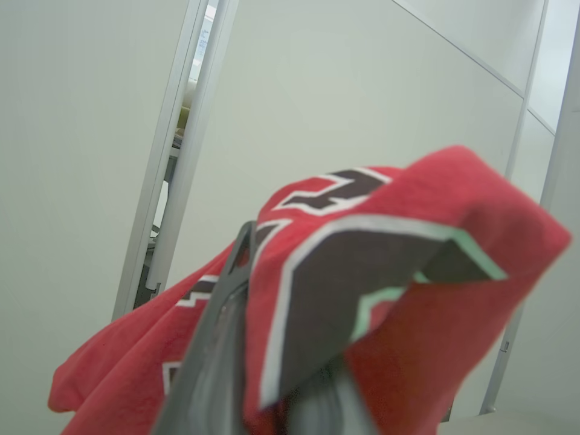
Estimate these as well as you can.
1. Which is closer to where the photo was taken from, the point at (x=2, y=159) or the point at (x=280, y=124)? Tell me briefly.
The point at (x=2, y=159) is nearer.
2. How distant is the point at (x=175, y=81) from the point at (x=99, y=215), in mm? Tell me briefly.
Roughly 260mm.
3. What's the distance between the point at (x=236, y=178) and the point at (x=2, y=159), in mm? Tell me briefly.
It comes to 367mm.
